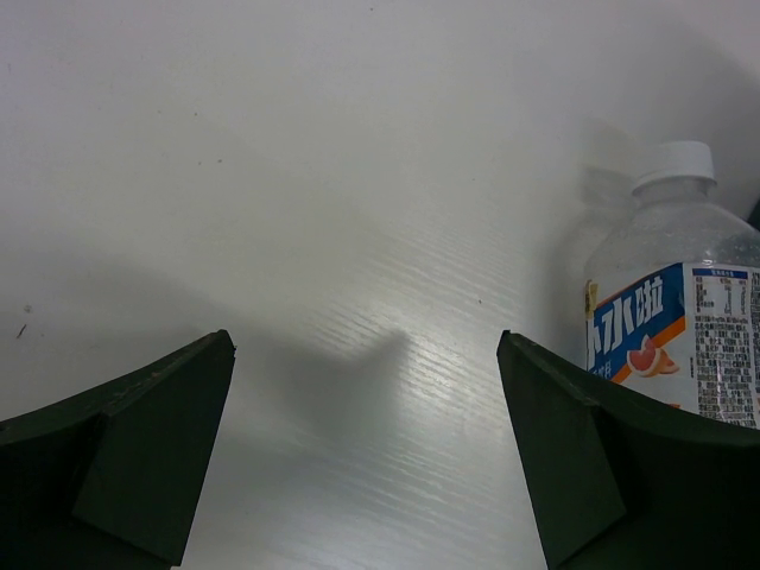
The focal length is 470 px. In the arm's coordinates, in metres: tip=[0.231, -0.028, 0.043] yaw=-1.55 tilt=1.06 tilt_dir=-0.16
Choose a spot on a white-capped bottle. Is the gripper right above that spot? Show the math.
White-capped bottle: at (673, 278)
Spot straight below the gripper: (337, 347)
Gap right in the image ≈ 0.112 m
Gap up in the image ≈ 0.023 m
Image right, in the arm's axes = (cos(yaw), sin(yaw)) = (cos(-1.55), sin(-1.55)) = (0.021, -1.000)
Image up, in the arm's axes = (-sin(yaw), cos(yaw)) = (1.000, 0.021)
Move = gap right × image right + gap up × image up = 0.112 × (0.021, -1.000) + 0.023 × (1.000, 0.021) = (0.025, -0.112) m
Target = tip + move = (0.231, -0.028) + (0.025, -0.112) = (0.256, -0.140) m
Distance to move = √(0.025² + (-0.112)²) = 0.115 m
Lined up (within 0.02 m)? 0.115 ≥ 0.02, so no
